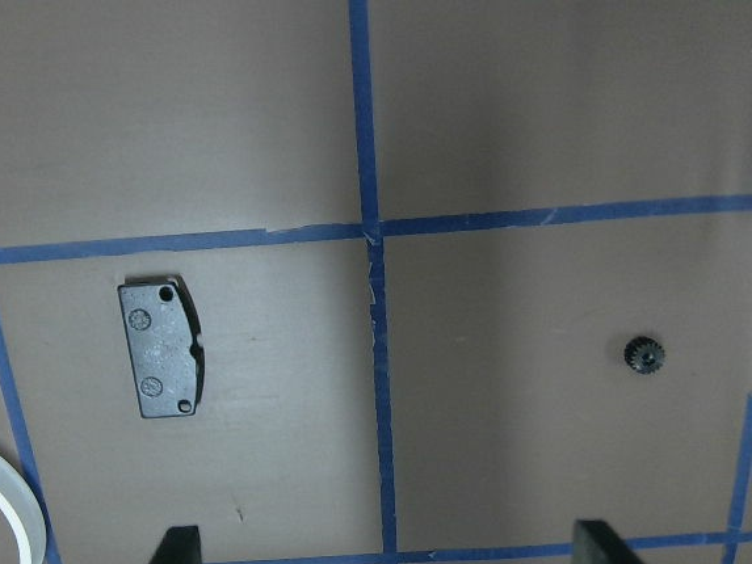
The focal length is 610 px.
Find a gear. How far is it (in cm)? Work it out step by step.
Pixel: (642, 353)
Opposite edges: (630, 341), (658, 369)
Size in the image = √((658 - 630)² + (369 - 341)²) = 40 px
Real size ≈ 2.5 cm
Distance = focal length · real size / size in the image = 610 · 2.5 / 40 = 38.1 cm
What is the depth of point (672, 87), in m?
0.33
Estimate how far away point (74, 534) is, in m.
0.43
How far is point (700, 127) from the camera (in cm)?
33.8
